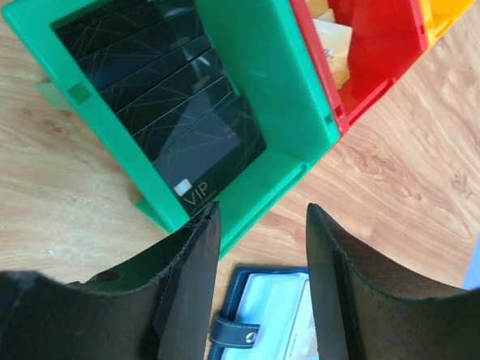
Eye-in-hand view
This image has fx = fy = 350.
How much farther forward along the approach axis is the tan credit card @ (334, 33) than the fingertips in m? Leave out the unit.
0.194
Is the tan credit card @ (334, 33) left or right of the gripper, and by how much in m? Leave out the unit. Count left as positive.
-0.059
